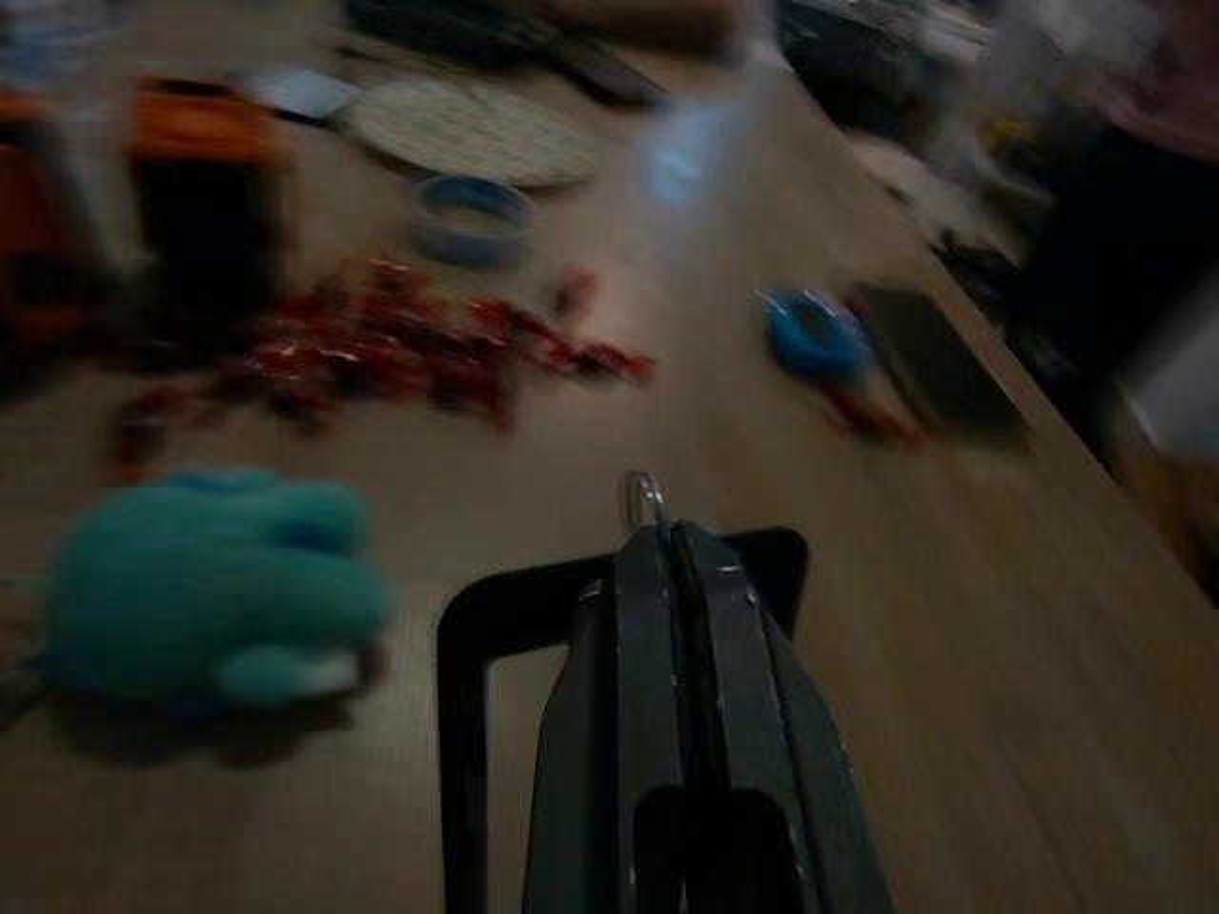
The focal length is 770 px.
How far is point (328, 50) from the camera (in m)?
0.658
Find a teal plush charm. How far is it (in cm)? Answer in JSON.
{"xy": [210, 591], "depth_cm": 22.6}
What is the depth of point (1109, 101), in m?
1.005
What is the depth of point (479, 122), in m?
0.611
